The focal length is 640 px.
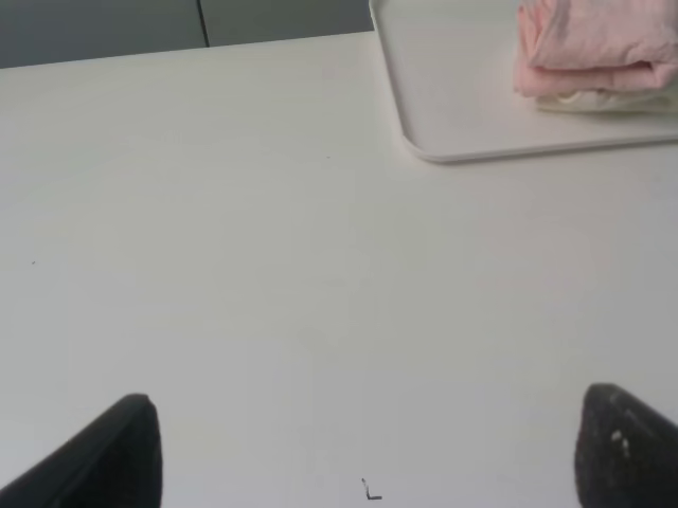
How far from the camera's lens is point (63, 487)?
78 millimetres

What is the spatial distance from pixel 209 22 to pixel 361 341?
1.375 ft

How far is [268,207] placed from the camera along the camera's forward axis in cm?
51.0

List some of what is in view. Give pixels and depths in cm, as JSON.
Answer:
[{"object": "tray", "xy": [455, 127], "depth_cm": 56.6}]

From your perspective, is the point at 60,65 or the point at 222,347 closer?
the point at 222,347

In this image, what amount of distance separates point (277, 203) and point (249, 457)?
0.207 metres

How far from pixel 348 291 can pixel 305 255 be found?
46 mm

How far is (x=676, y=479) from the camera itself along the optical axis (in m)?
0.081

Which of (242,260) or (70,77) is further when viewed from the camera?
(70,77)

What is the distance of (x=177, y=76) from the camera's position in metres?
0.624

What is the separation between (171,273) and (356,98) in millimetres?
246

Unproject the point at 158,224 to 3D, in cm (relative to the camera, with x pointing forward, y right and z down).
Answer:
(50.0, -13.9, -2.0)

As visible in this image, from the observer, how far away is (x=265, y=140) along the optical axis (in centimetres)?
56.2

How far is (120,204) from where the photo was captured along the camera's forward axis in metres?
0.513

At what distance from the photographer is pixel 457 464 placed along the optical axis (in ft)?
1.231

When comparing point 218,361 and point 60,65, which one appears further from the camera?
point 60,65

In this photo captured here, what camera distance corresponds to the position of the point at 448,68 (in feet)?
2.041

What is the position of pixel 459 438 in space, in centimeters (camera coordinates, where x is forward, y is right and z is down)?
(38.5, 7.2, 11.2)
